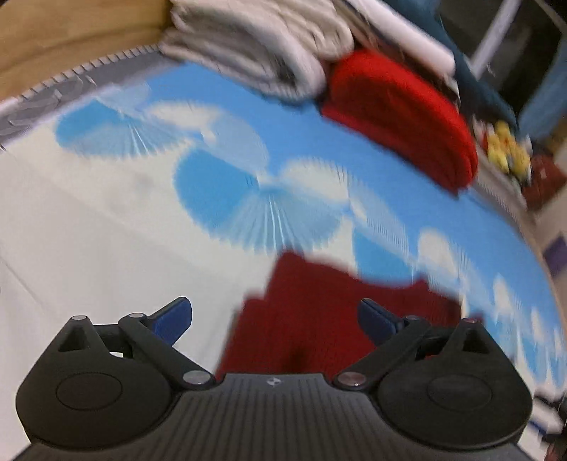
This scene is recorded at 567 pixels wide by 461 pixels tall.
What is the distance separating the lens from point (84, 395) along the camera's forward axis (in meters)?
0.042

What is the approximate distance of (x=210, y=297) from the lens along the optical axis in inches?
10.65

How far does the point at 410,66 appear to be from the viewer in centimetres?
60.5

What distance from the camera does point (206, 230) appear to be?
32.3 cm

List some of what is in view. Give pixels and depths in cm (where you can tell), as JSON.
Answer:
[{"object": "blue-and-white patterned bedsheet", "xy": [106, 231], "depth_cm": 26.6}, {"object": "folded bright red garment", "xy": [400, 117], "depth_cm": 63.0}, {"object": "dark red knit garment", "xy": [319, 319]}]

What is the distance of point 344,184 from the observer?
1.681 feet

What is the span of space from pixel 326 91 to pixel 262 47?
0.229 metres

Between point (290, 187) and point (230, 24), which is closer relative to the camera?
point (290, 187)

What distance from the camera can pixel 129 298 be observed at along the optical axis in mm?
234

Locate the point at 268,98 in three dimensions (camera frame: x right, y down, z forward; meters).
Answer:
(-0.019, -0.383, 0.661)

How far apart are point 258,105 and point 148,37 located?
0.506m

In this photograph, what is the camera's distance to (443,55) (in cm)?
53.9

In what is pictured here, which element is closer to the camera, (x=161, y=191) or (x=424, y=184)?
(x=161, y=191)

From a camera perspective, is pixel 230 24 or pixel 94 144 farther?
pixel 230 24

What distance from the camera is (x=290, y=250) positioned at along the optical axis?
0.344m

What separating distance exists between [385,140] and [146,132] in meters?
0.647

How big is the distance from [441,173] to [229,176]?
2.269 feet

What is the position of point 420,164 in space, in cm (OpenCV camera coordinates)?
(45.9, -22.9, 72.6)
